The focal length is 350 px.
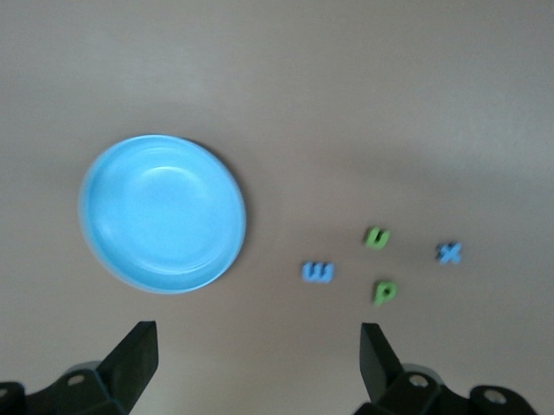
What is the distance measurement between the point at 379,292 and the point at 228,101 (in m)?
0.31

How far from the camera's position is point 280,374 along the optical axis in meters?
0.49

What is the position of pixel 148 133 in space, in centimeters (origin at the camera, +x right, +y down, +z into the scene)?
(-15.6, -8.9, 41.8)

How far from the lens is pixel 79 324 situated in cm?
49.2

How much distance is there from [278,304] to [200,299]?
0.11 metres

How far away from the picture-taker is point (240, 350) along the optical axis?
488 millimetres

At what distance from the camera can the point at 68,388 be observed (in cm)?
9.9

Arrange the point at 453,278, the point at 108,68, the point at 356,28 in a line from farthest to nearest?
the point at 453,278
the point at 108,68
the point at 356,28

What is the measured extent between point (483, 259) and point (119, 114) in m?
0.49

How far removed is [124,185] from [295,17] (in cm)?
28.1

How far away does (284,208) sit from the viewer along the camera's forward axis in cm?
43.3

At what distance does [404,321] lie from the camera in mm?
464

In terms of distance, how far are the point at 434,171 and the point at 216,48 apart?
0.29m

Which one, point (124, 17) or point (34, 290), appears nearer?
point (124, 17)

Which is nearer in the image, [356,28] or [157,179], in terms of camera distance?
[356,28]

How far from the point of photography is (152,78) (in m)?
0.40

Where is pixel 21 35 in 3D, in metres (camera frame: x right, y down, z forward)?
(-0.291, -0.196, 0.396)

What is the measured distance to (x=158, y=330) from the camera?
0.49 metres

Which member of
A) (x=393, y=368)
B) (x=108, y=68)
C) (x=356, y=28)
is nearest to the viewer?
(x=393, y=368)

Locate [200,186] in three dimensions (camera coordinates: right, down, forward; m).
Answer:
(-0.094, -0.026, 0.425)

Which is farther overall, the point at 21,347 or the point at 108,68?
the point at 21,347

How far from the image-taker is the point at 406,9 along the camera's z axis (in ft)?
1.21

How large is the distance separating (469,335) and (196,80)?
48.5cm
